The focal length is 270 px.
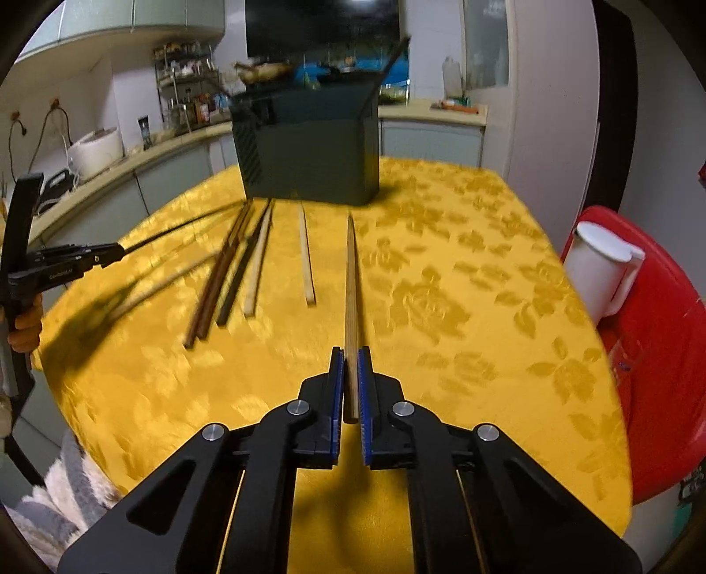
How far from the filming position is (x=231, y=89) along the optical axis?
1.233 metres

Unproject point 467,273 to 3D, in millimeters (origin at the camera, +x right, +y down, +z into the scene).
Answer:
(105, -14, 228)

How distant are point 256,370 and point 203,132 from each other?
4.129ft

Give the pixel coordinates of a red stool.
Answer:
(662,353)

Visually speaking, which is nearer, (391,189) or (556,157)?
(391,189)

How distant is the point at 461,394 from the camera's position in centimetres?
14.2

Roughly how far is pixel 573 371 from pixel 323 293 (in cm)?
20.5

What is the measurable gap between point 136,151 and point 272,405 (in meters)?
1.410

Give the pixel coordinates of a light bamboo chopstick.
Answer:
[351,274]

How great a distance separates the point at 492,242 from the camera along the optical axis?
26.9 centimetres

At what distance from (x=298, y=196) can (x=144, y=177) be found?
818 millimetres

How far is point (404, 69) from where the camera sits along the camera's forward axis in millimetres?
1087

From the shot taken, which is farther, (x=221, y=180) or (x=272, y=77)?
(x=272, y=77)

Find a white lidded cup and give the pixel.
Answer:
(600,274)

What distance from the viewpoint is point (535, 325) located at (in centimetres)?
17.6

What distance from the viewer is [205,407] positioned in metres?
0.139

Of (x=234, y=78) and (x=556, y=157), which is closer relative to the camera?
(x=556, y=157)

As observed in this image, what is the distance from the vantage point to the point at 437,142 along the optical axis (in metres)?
0.870

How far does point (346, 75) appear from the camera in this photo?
86.8 cm

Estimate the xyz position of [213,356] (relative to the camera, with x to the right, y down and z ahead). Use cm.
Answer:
(-9.6, 4.7, 17.0)
